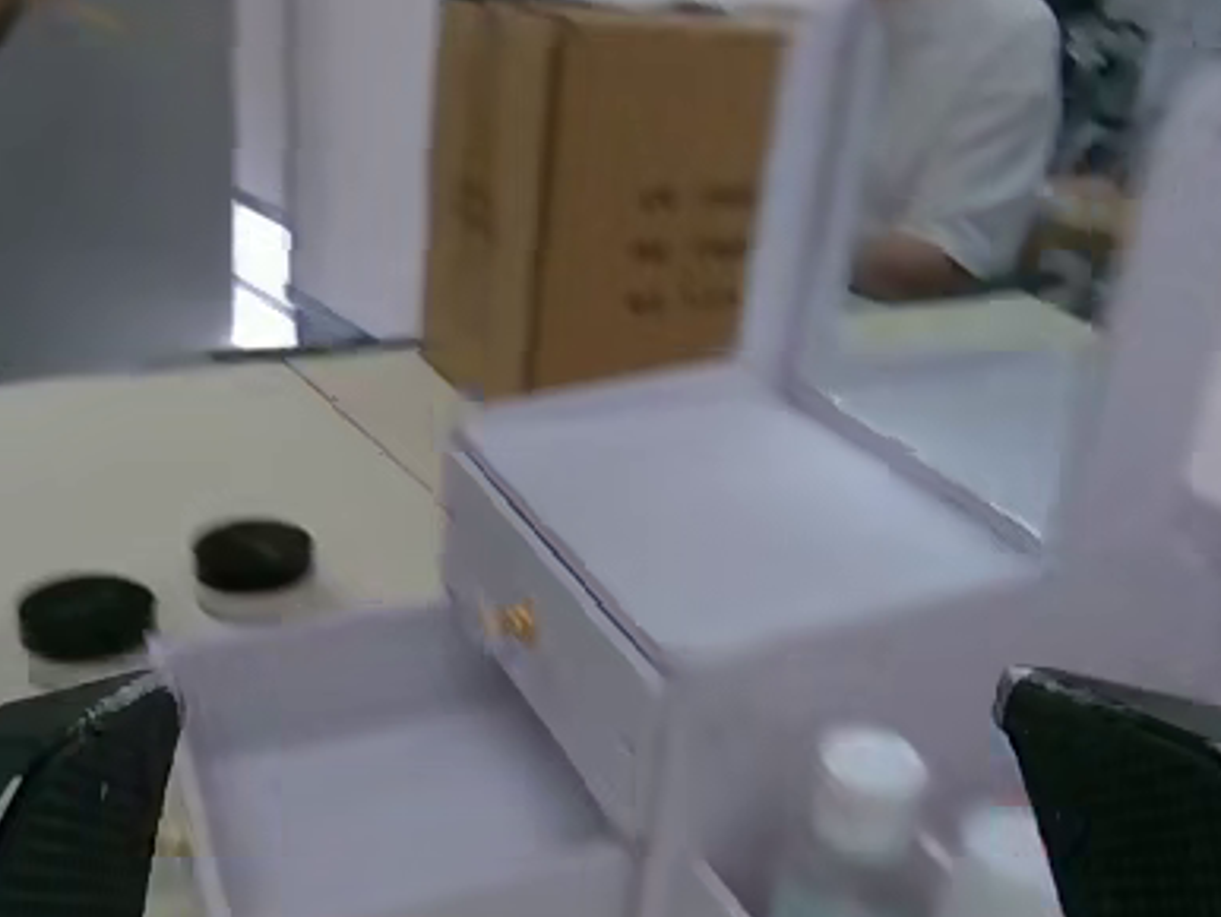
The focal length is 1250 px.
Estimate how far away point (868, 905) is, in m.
0.26
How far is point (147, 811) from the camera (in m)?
0.09
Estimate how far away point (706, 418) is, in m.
0.41
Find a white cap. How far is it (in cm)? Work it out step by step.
Pixel: (874, 776)
Edge pixels: (866, 861), (875, 728)
Size in the image = sqrt((875 - 866)^2 + (861 - 728)^2) = 133 px
True size: about 2.8 cm
Distance = focal length * true size / size in the image = 1250 * 2.8 / 133 = 26.3 cm
